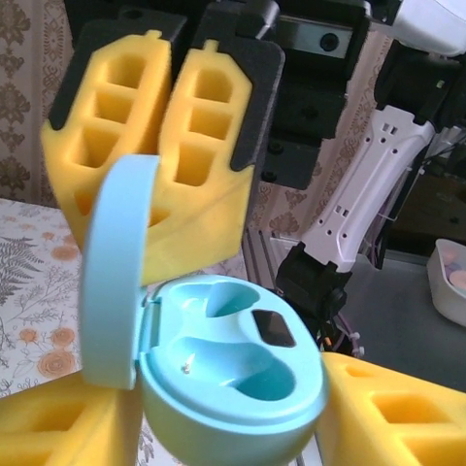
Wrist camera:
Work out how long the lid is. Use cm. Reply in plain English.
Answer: The longest visible dimension of the lid is 4.3 cm.
